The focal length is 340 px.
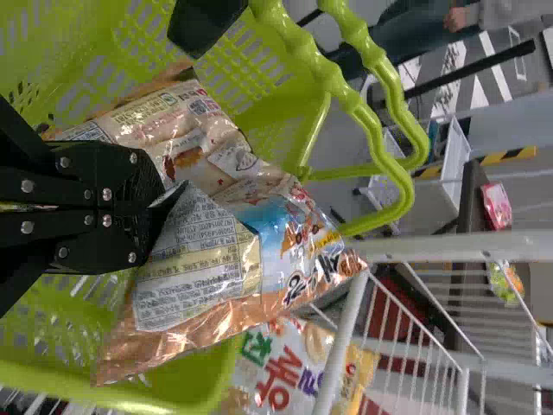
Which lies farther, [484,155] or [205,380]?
[484,155]

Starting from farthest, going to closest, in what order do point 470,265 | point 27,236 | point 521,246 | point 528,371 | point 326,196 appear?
point 326,196
point 470,265
point 528,371
point 521,246
point 27,236

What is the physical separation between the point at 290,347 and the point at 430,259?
28.2cm

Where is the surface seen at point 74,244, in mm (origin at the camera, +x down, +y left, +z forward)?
(13, 70, 115)

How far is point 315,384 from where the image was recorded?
46.4cm

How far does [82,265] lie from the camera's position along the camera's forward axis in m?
0.118

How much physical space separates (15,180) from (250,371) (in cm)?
42.6

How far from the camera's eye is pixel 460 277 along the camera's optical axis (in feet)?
3.205

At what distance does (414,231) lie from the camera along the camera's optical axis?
2027 mm

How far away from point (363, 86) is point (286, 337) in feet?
6.493

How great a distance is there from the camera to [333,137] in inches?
76.33

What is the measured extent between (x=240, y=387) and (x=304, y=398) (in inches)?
3.41

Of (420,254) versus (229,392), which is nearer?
(420,254)

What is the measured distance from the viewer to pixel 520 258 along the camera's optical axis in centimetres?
22.9

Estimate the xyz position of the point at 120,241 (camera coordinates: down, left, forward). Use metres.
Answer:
(0.015, 0.065, 0.138)

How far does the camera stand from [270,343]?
471 millimetres

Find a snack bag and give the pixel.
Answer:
(284,251)

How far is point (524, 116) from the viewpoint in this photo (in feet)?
6.506
